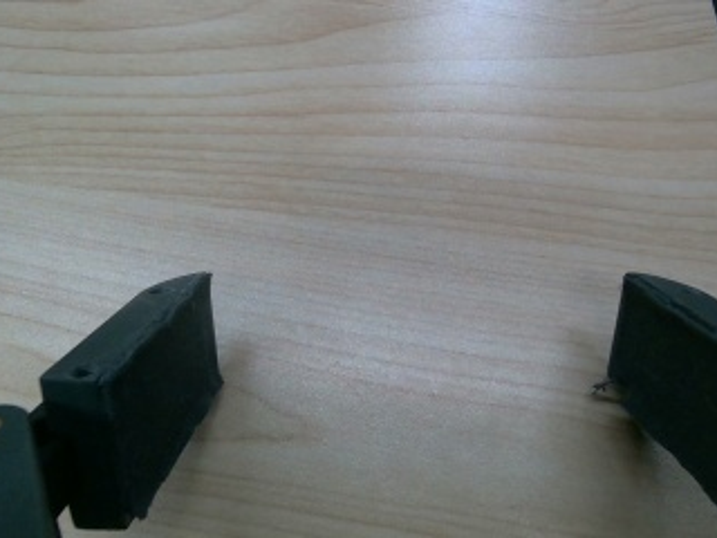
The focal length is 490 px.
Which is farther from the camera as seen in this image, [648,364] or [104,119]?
[104,119]

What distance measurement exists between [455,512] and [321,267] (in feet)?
0.189

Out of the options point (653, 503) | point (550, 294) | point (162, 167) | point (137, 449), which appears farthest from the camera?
point (162, 167)

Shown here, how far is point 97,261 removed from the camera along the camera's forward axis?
0.381 feet

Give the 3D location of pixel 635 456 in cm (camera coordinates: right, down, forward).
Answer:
(5.3, 3.6, 9.1)

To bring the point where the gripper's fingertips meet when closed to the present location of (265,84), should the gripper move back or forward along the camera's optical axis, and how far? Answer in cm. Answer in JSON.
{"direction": "forward", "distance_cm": 3.1}

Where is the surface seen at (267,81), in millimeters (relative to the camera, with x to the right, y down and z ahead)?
(-27, -55, 143)

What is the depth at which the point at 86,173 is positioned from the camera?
12.9 centimetres

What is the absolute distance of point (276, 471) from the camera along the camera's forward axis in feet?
0.305

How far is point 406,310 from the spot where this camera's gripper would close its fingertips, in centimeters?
0.6

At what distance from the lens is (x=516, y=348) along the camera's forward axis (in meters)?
0.102

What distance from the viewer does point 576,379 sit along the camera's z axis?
9.9 cm

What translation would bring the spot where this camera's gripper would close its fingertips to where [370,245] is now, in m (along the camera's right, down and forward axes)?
(-0.009, -0.012, 0.004)

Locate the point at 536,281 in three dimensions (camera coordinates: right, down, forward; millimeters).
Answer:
(41, 3, 110)

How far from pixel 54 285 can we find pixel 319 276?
0.061 metres

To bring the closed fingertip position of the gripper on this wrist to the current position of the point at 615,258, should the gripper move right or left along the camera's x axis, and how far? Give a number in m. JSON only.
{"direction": "right", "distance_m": 0.048}

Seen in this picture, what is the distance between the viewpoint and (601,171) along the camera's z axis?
0.124m

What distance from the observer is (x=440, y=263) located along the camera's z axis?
0.370 feet

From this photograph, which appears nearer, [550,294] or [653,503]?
[653,503]

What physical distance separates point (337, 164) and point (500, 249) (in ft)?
0.155

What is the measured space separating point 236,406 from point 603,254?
89 mm

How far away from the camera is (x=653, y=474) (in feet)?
0.294

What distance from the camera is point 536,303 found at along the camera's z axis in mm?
107

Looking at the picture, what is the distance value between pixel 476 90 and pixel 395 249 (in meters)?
0.058

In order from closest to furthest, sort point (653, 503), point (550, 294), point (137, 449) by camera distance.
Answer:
point (137, 449) < point (653, 503) < point (550, 294)

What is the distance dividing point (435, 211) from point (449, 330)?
0.031 meters
